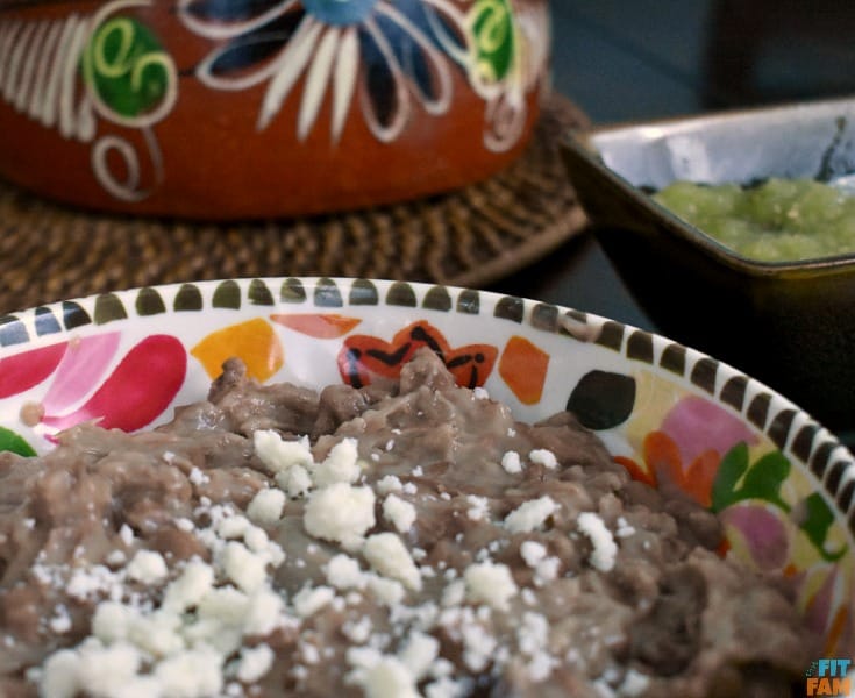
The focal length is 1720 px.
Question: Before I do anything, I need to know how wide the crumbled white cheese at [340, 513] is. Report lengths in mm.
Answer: 12 millimeters

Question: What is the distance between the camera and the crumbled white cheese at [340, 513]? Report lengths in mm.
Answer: 311 millimeters

